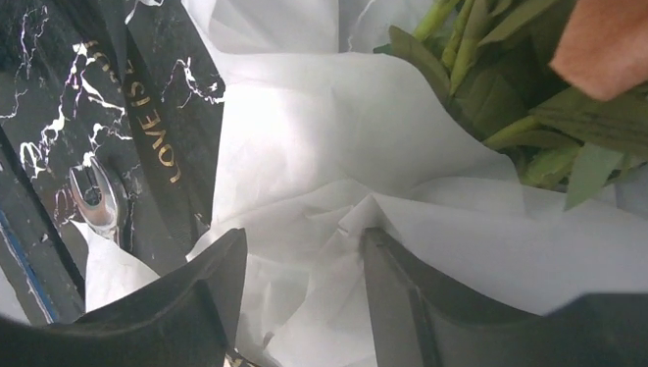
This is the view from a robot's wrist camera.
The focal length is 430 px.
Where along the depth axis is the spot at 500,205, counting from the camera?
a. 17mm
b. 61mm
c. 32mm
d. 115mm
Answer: d
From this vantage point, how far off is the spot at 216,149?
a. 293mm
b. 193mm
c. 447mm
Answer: b
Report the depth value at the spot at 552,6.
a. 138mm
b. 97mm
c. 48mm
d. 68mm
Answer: b
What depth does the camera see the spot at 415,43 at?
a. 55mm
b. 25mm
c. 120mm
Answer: c
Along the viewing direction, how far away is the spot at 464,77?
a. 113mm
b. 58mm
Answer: a
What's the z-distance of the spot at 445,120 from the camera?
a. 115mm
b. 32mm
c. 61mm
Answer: a
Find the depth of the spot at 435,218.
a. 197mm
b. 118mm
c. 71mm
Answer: b
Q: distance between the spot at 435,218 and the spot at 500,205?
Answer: 17mm
